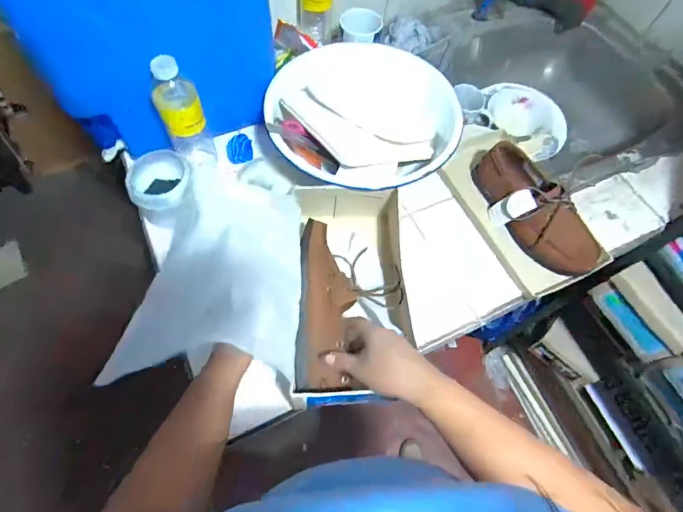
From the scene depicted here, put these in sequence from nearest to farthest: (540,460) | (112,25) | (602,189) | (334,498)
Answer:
(334,498) < (540,460) < (112,25) < (602,189)

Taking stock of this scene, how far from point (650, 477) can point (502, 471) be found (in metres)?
0.946

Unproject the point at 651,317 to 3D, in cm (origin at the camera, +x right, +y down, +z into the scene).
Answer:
(57.1, 11.2, 74.7)

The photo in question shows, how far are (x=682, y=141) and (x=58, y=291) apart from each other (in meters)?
2.024

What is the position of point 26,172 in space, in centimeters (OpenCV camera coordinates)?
(-126.4, -33.4, 163.1)

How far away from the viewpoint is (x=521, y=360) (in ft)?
4.221

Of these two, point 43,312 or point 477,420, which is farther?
point 43,312

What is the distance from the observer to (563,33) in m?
1.007

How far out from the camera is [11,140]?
1555mm

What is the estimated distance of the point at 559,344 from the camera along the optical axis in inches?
42.54

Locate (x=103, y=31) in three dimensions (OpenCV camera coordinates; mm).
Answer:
(-315, -296, 537)

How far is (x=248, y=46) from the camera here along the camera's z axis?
2.097 ft

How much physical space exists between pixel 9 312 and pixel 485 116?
1.804 m

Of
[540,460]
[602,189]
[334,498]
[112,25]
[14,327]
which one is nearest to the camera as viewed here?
[334,498]

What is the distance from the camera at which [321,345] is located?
1.661ft

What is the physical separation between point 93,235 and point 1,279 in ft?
1.263

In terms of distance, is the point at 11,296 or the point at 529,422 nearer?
the point at 529,422

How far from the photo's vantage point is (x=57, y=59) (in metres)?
0.518

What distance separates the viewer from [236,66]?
2.137 ft

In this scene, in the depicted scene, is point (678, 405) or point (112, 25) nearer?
point (112, 25)

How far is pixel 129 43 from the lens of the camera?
1.862 ft

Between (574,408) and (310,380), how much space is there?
0.968 metres

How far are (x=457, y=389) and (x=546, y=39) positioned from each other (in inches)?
39.19
